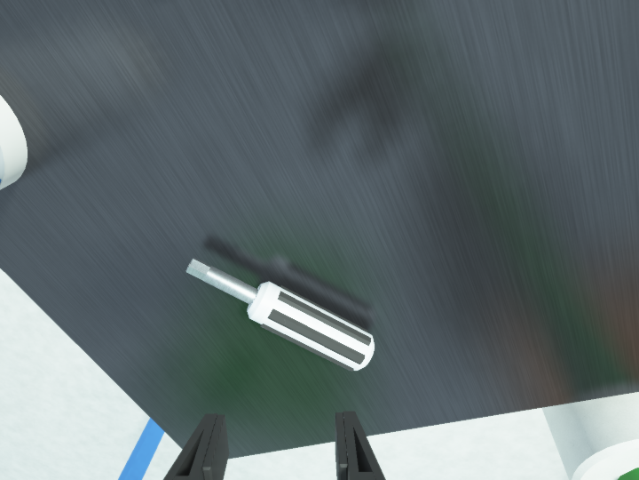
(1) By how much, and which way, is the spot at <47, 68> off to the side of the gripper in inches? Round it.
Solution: 4 left
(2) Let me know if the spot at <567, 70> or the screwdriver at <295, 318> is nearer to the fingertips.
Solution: screwdriver at <295, 318>
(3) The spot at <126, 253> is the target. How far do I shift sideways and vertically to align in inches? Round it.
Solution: 4 left / 0 up
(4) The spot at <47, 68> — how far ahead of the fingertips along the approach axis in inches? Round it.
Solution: 4
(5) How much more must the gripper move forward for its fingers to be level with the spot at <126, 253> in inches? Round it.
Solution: 5
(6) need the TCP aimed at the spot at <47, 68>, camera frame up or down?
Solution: up
